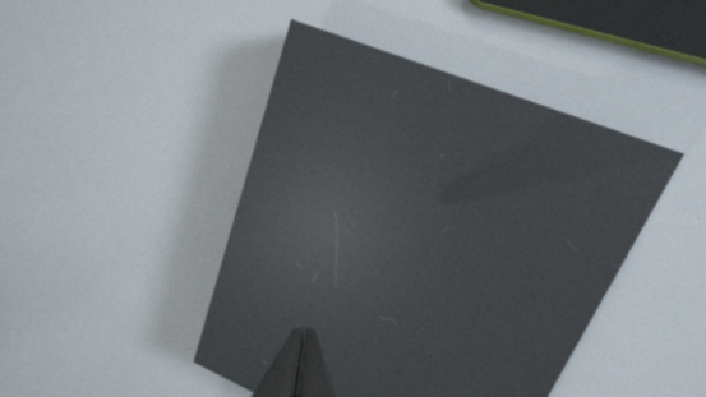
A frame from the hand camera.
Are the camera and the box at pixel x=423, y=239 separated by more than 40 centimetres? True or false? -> false
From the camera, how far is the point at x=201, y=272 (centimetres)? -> Close to 30.9 centimetres.
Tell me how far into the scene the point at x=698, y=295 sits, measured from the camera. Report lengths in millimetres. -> Depth: 245 millimetres.
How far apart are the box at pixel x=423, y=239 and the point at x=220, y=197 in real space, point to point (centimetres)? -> It's about 13.2 centimetres.
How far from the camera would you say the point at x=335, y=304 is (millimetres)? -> 248 millimetres or so.
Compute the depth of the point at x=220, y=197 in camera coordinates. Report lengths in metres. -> I'd say 0.296 metres.
